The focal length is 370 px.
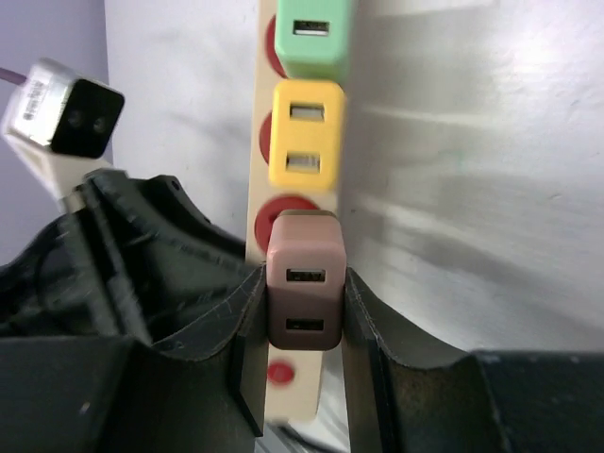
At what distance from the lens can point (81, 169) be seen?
7.89 inches

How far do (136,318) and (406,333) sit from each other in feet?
0.424

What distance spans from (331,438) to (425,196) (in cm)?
13.5

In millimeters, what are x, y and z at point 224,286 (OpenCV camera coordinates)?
(-41, 26, 176)

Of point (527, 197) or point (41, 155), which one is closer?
point (527, 197)

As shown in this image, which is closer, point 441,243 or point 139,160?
point 441,243

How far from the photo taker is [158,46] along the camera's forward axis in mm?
384

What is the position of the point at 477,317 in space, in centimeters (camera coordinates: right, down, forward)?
(7.5, 3.8, 16.6)

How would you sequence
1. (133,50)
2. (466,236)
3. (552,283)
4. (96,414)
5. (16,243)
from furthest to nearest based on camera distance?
(16,243) → (133,50) → (466,236) → (552,283) → (96,414)

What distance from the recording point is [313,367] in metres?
0.180

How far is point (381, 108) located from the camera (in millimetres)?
189

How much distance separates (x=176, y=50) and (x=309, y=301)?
33.1 cm

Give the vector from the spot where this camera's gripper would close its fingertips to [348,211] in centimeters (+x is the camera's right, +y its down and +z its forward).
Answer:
(2.4, -3.0, 6.7)

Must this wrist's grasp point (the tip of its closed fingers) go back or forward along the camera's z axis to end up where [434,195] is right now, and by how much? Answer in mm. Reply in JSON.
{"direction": "forward", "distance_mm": 24}

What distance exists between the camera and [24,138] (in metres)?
0.180

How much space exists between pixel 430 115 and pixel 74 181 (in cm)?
18.1

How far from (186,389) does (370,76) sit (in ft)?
0.622

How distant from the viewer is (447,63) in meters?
0.160

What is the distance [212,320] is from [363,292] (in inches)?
1.85

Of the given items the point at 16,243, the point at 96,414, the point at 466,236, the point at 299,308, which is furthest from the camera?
the point at 16,243

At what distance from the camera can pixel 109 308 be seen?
0.541ft

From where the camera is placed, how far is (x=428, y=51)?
165 millimetres

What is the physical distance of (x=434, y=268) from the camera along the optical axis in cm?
17.9

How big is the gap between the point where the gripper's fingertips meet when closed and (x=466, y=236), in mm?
75

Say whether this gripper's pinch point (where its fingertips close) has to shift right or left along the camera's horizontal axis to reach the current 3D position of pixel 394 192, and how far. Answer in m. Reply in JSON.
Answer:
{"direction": "right", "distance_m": 0.045}

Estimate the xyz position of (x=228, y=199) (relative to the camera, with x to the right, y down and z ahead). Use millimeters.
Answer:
(-69, -28, 318)

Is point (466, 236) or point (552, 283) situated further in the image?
point (466, 236)
